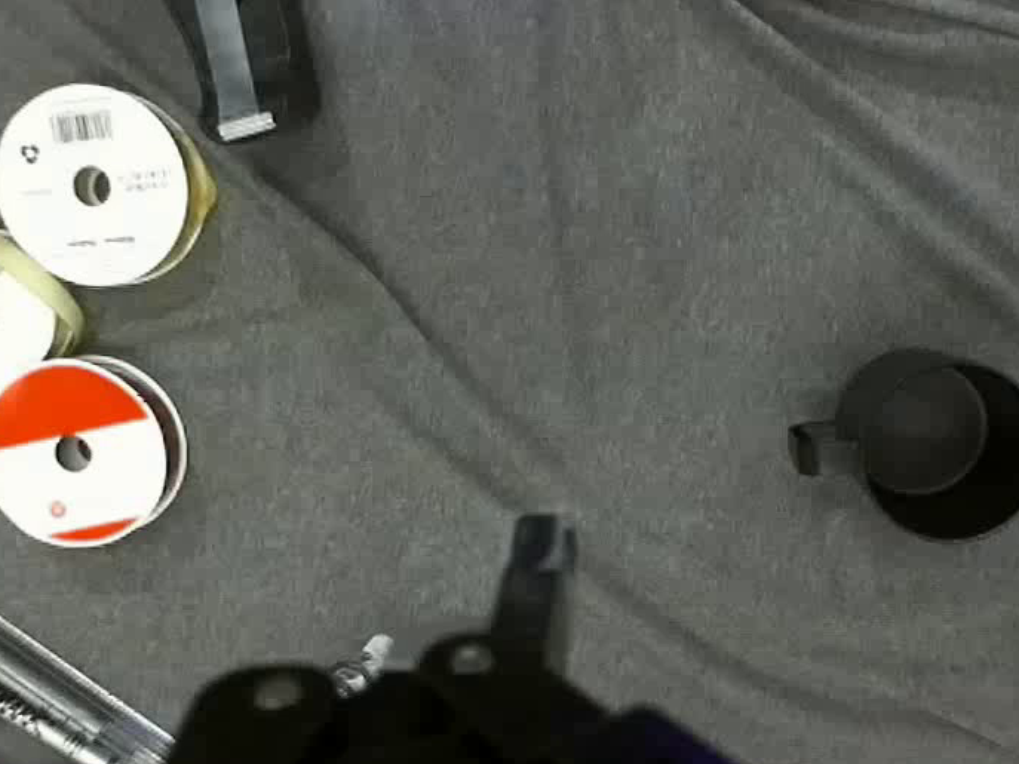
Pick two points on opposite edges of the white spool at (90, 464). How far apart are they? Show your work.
True span ≈ 9.7 cm
Edge pixels: (33, 368), (131, 532)
Span in pixels = √((131 − 33)² + (532 − 368)²) = 191 px
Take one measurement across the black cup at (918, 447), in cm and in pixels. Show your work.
True span ≈ 8.8 cm
Edge pixels: (885, 512), (964, 361)
Span in pixels = √((964 − 885)² + (512 − 361)²) = 170 px
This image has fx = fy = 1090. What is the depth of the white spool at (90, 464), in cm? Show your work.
Distance from the camera = focal length × true span / span in pixels = 1090 × 9.7 / 191 = 55.4 cm
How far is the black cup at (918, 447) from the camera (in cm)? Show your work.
Distance from the camera = focal length × true span / span in pixels = 1090 × 8.8 / 170 = 56.4 cm
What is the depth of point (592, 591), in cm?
60.6
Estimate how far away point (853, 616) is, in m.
0.604
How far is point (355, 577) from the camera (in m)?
0.608
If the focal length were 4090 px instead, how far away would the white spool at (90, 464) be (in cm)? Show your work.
Distance from the camera = focal length × true span / span in pixels = 4090 × 9.7 / 191 = 207.7 cm
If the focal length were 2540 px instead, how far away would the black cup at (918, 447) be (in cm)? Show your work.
Distance from the camera = focal length × true span / span in pixels = 2540 × 8.8 / 170 = 131.5 cm
